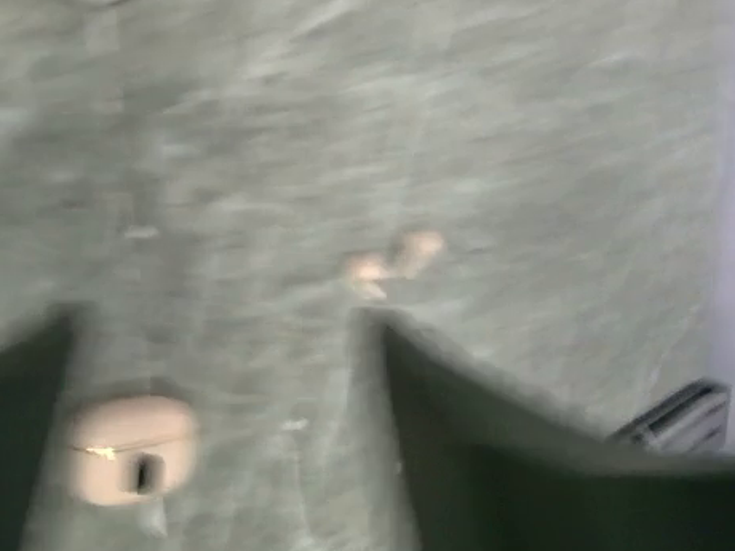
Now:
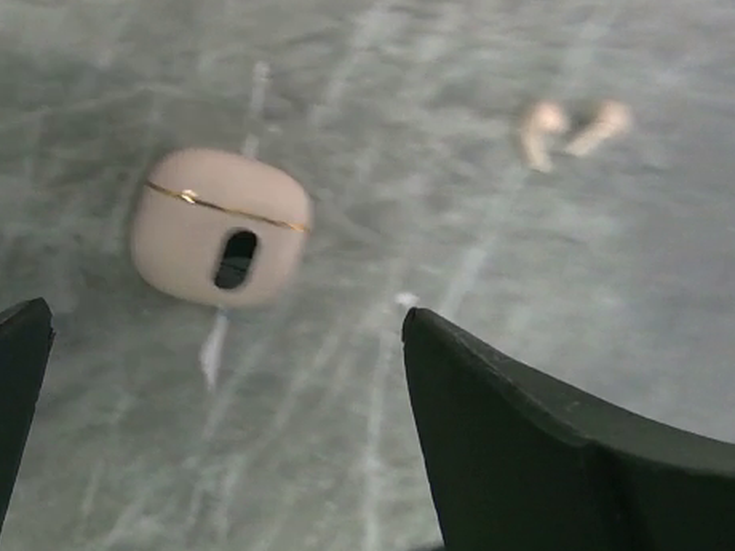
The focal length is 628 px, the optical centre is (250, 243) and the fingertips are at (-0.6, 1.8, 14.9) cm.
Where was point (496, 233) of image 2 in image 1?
[354, 353]
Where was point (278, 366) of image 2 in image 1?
[209, 506]
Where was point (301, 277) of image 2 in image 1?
[207, 444]
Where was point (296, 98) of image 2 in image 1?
[170, 337]
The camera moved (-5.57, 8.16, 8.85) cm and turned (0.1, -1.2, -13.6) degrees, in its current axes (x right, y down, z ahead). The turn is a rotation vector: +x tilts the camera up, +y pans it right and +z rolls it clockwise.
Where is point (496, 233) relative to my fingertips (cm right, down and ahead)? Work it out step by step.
In image 1: (354, 353)
Lens distortion: small
Corrected for the turn = (354, 353) rotated by (-0.1, 1.2, 13.6) degrees = (338, 377)
Disparity in x = 338 - 496 = -158 px
Pixels from centre = 338 - 250 = 88 px
Depth = (focal length * move right - pixels from centre * move ahead) / disparity = (628 * (-5.57) - 88 * 8.85) / (-158) = (-3497.96 - 778.8) / (-158) = -4276.76 / (-158) = 27.1 cm
Right of the camera = (x - centre x) * depth / focal length = (496 - 250) * 27.1 / 628 = 10.6 cm
Down from the camera = (y - centre y) * depth / focal length = (233 - 243) * 27.1 / 628 = -0.4 cm
From the fingertips = (right, down, depth) - fingertips = (10.6, -0.4, 27.1) - (-0.6, 1.8, 14.9) = (11.2, -2.2, 12.2) cm
If I closed now, would that point be between the fingertips? no
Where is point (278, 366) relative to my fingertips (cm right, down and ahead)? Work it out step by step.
In image 1: (209, 506)
Lens distortion: small
Corrected for the turn = (209, 506) rotated by (-0.1, 1.2, 13.6) degrees = (161, 491)
Disparity in y = 491 - 366 = 125 px
Pixels from centre = 491 - 243 = 248 px
Depth = (focal length * move down - pixels from centre * move ahead) / disparity = (628 * 8.16 - 248 * 8.85) / 125 = (5124.48 - 2194.8) / 125 = 2929.68 / 125 = 23.4 cm
Right of the camera = (x - centre x) * depth / focal length = (278 - 250) * 23.4 / 628 = 1.0 cm
Down from the camera = (y - centre y) * depth / focal length = (366 - 243) * 23.4 / 628 = 4.6 cm
From the fingertips = (right, down, depth) - fingertips = (1.0, 4.6, 23.4) - (-0.6, 1.8, 14.9) = (1.6, 2.8, 8.5) cm
If I closed now, would that point be between the fingertips? no
